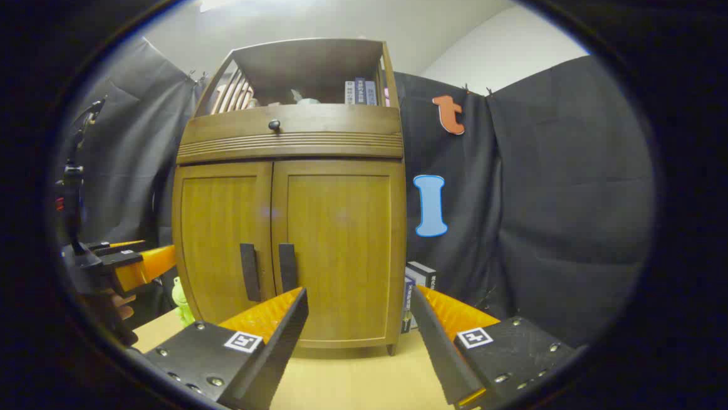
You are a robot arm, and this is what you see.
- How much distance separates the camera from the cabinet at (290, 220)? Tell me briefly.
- 41.6 cm or so.
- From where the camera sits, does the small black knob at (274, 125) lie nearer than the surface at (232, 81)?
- Yes
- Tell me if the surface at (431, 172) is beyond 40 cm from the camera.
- Yes
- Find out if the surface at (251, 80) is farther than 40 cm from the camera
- Yes
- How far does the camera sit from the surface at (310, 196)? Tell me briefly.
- 42.7 cm from the camera.
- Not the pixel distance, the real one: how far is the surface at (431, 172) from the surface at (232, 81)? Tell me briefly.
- Somewhere around 102.7 cm.
